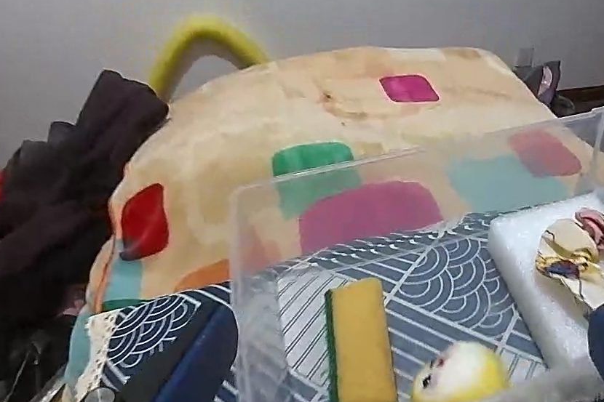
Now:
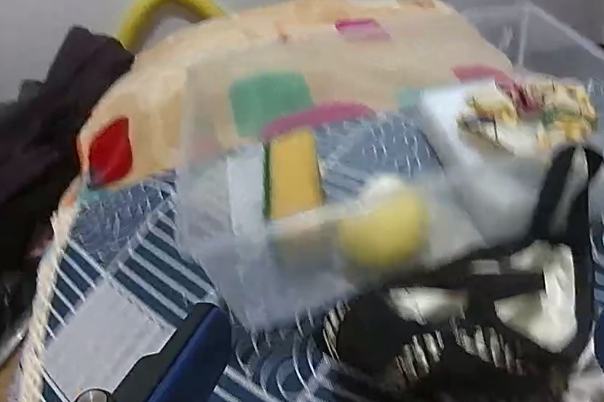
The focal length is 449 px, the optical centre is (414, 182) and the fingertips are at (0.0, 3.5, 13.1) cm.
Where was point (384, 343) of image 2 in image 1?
out of view
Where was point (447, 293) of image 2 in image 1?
out of view
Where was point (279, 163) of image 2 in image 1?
[344, 318]
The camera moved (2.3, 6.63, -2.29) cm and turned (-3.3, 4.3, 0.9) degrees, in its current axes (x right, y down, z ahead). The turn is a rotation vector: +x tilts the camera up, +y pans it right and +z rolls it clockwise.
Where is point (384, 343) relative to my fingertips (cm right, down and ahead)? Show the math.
Same point in image 1: out of view, so can't triangulate
Depth ≈ 12.9 cm
Right of the camera ≈ -0.9 cm
Down from the camera ≈ 4.9 cm
Offset = (right, down, depth) − fingertips = (-0.9, 4.9, 12.9) − (0.0, 3.5, 13.1) = (-0.9, 1.4, -0.2) cm
Between the fingers? maybe
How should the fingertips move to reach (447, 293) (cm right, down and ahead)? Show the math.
Same point in image 1: out of view, so can't triangulate
Depth ≈ 15.1 cm
Right of the camera = (x − centre x) × depth ÷ focal length = (447 − 414) × 15.1 ÷ 449 = 1.1 cm
Down from the camera = (y − centre y) × depth ÷ focal length = (293 − 182) × 15.1 ÷ 449 = 3.7 cm
Offset = (right, down, depth) − fingertips = (1.1, 3.7, 15.1) − (0.0, 3.5, 13.1) = (1.1, 0.2, 2.0) cm
Between the fingers? no
